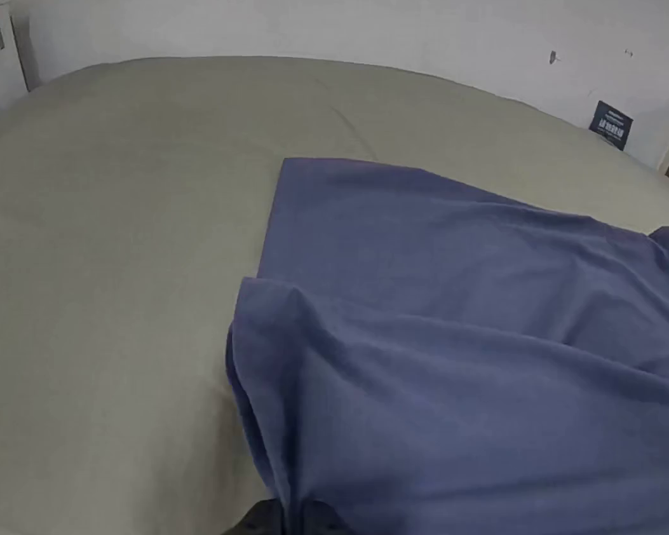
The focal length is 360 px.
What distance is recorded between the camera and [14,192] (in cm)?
28.9

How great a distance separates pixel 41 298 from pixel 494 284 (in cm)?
31.6

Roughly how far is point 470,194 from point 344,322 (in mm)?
206

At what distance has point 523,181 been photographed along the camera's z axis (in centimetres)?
41.7

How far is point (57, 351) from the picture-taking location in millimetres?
164

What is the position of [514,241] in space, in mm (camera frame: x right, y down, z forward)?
(153, -28, 289)

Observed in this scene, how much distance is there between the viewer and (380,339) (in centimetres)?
19.0

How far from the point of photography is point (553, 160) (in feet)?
1.76

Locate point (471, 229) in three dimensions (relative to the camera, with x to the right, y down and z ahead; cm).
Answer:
(11.2, -3.5, 28.9)

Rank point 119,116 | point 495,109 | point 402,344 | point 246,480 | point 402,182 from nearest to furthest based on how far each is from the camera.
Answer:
point 246,480 < point 402,344 < point 402,182 < point 119,116 < point 495,109

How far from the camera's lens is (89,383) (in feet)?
0.51

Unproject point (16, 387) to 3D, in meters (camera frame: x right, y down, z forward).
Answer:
(-0.180, 0.057, 0.142)

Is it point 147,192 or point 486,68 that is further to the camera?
point 486,68

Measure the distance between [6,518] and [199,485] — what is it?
107mm

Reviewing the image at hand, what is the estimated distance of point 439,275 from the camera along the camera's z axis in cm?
24.5

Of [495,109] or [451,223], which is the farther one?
[495,109]

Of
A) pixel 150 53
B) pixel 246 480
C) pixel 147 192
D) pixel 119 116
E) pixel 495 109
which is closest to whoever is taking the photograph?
pixel 246 480

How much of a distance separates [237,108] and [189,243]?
1.006ft

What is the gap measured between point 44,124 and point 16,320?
48.3 cm

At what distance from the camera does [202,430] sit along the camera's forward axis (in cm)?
14.8

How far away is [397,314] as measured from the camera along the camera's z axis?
209 millimetres

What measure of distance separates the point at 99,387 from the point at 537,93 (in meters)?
1.27

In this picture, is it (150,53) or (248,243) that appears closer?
(248,243)
